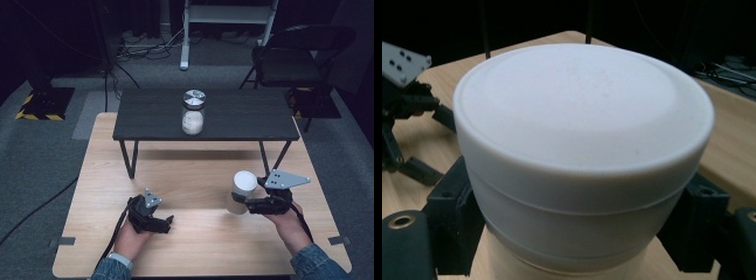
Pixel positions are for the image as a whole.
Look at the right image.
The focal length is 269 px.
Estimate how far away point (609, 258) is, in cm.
6.7
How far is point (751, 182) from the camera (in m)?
0.284
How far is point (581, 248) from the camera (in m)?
0.063
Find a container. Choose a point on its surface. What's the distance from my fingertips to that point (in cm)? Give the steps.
Where the fingertips would meet: at (560, 163), depth ≈ 11.2 cm
Container: at (583, 141), depth ≈ 5.4 cm
Ahead = object depth − fingertip depth = 5.4 − 11.2 = -5.8 cm
Right of the fingertips ≈ 0.0 cm
Down from the fingertips ≈ -0.8 cm
Straight-line distance = √(ahead² + right² + down²) = √((-5.8)² + 0.0² + (-0.8)²) = 5.9 cm
